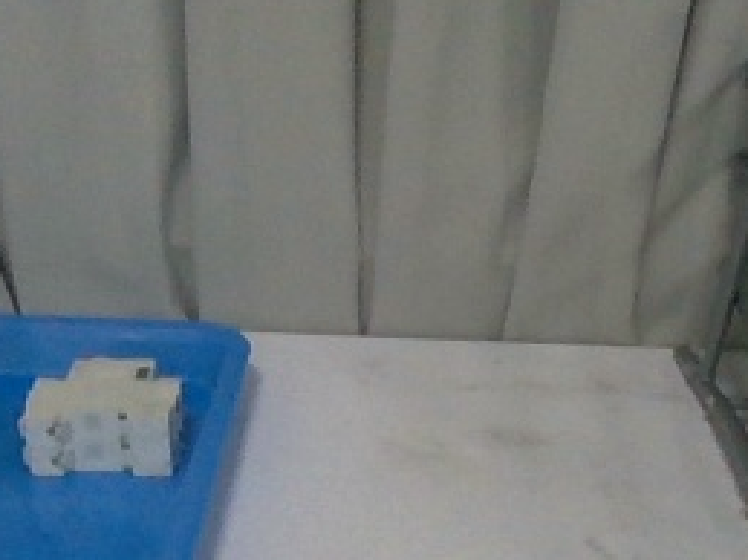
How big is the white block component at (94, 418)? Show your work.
True size ≈ 8.0 cm
Opposite edges: (21, 418), (180, 418)
Size in pixels = 180 - 21 = 159 px
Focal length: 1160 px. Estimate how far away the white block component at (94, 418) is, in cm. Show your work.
Distance = focal length * true size / size in pixels = 1160 * 8.0 / 159 = 58.4 cm
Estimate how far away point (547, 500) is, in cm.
59.3
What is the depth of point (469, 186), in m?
0.676
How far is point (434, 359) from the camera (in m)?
0.724
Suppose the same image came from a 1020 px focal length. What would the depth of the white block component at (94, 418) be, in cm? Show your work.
Distance = focal length * true size / size in pixels = 1020 * 8.0 / 159 = 51.3 cm
